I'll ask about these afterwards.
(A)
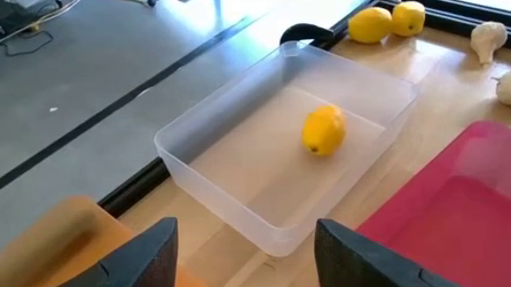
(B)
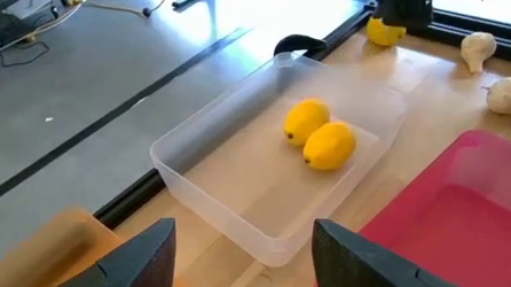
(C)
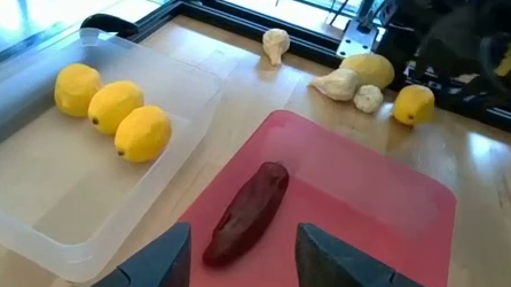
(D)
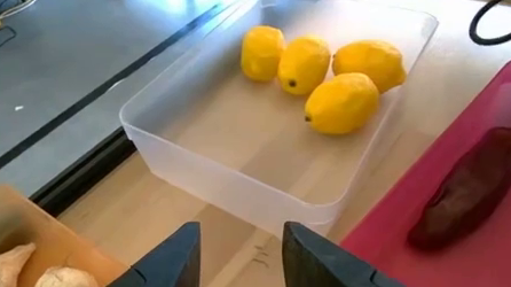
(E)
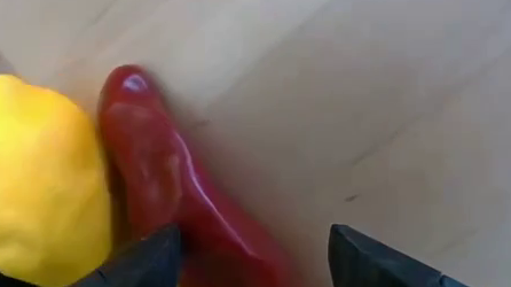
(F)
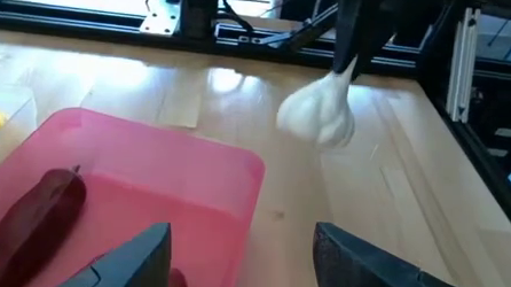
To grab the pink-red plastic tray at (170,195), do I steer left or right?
left

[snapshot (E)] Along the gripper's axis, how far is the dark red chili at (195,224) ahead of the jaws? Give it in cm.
1.1

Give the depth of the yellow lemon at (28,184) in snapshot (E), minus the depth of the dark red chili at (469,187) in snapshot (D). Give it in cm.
-14.8

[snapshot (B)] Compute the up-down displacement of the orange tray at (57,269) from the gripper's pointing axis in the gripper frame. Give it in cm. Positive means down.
+16.2

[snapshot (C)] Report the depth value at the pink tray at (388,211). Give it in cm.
37.5

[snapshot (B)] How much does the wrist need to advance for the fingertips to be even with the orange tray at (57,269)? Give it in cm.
22.4

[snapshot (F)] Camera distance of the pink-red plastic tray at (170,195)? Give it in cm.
34.6

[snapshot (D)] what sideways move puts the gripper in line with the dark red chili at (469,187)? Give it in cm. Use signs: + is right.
+17.1

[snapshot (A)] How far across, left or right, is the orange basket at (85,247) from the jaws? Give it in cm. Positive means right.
-14.1

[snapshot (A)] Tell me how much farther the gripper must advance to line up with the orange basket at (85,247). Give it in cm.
24.3

